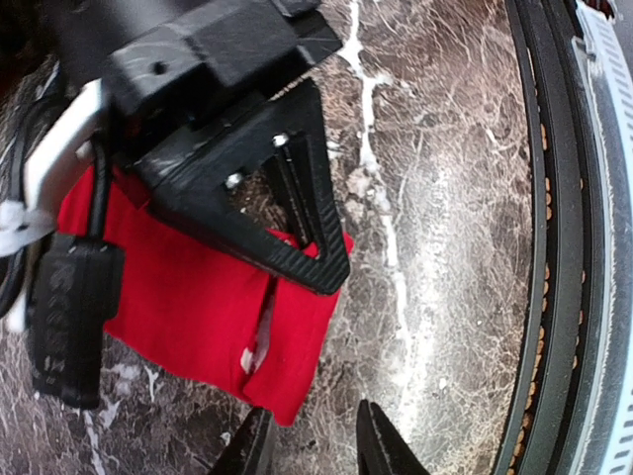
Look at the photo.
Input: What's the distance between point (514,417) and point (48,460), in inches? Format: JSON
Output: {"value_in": 10.6}
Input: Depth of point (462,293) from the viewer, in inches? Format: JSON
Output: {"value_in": 5.9}
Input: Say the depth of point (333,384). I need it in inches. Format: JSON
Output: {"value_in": 5.6}
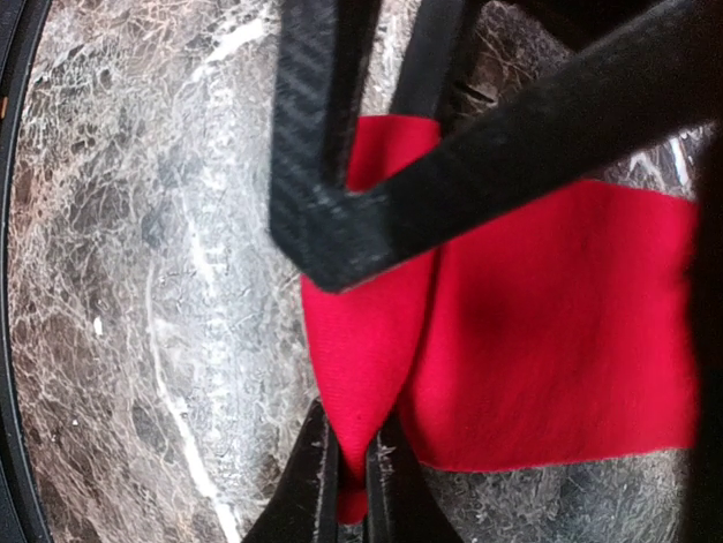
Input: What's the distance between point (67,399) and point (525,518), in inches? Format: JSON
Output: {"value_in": 5.7}
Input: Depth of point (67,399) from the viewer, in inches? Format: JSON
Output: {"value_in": 3.7}
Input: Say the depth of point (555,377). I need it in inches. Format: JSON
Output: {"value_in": 3.6}
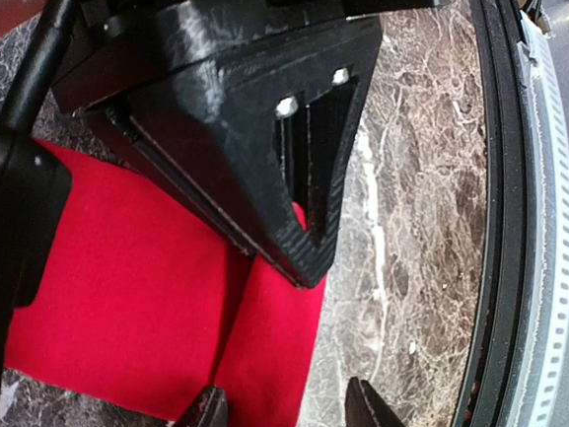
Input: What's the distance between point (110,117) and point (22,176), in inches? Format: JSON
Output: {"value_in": 1.4}
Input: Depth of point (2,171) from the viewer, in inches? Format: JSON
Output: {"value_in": 1.1}
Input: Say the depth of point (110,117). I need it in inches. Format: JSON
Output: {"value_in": 2.4}
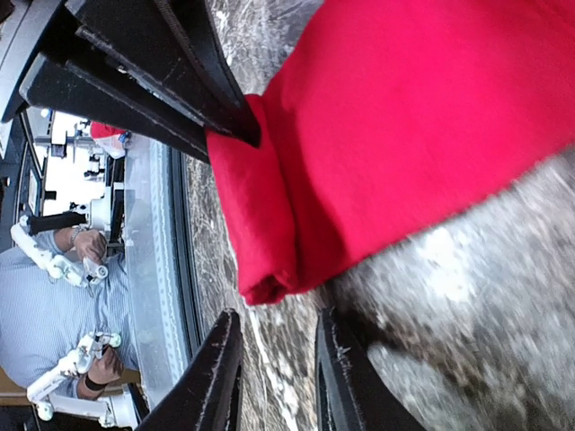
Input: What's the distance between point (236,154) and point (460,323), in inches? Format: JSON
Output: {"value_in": 3.1}
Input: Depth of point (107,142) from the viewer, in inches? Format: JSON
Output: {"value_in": 23.3}
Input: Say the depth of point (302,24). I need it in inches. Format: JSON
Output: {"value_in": 4.0}
